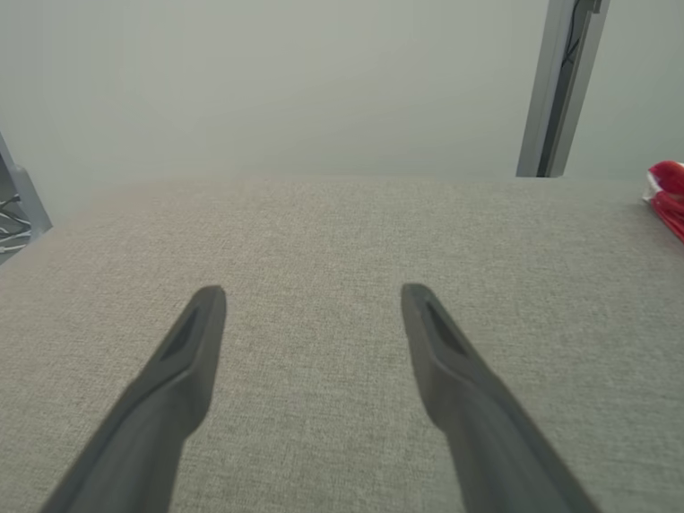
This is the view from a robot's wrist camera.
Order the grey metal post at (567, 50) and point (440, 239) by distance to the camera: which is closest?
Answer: Point (440, 239) is the nearer one.
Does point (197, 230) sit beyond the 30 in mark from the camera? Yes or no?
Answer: No
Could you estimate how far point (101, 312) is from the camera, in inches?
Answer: Estimated at 10.6 in.
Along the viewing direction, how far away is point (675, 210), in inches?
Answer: Roughly 12.0 in from the viewpoint.
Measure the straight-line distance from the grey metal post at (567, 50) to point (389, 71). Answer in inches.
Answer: About 9.2 in, straight-line.
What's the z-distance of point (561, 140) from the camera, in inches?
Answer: 25.7 in or so.
